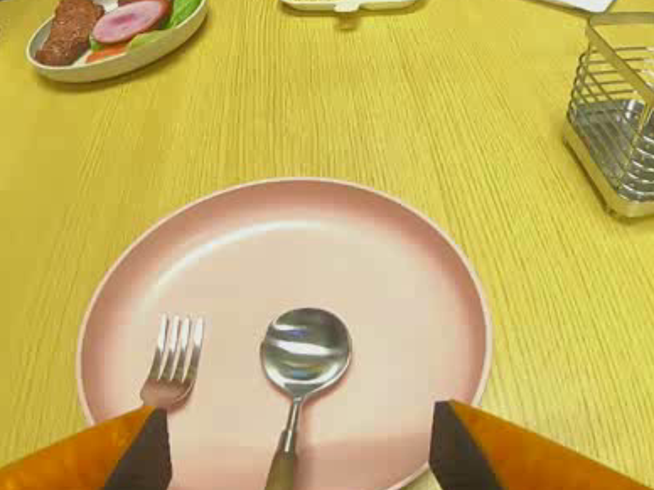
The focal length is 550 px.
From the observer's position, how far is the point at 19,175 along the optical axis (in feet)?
1.347

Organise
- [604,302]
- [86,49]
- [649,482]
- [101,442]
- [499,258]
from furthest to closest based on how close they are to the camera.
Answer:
1. [86,49]
2. [499,258]
3. [604,302]
4. [649,482]
5. [101,442]

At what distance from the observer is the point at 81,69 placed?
459 millimetres

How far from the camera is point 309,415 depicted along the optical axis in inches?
10.17

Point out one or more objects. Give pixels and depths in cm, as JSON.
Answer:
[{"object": "fork", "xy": [174, 362], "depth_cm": 27.8}, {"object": "pink plate", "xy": [378, 246], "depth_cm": 31.0}, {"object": "spoon", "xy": [299, 383], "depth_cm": 26.3}]

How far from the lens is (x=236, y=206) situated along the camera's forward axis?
1.069 ft

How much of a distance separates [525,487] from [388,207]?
0.222 meters

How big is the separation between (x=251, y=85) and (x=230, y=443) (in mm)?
335

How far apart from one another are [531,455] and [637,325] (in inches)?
7.72

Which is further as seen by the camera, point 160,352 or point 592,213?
point 592,213

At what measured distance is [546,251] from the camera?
12.11 inches

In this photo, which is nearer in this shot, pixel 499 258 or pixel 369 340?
pixel 369 340

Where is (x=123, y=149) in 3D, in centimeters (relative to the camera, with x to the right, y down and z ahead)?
(-16.3, -8.6, 41.5)

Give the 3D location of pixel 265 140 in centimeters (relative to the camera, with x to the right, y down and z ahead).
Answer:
(-4.5, -8.8, 40.0)

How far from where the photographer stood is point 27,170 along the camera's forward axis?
41.4 centimetres

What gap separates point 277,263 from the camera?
1.030 feet

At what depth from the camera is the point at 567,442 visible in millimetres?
234

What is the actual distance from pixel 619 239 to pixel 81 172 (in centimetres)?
38.9
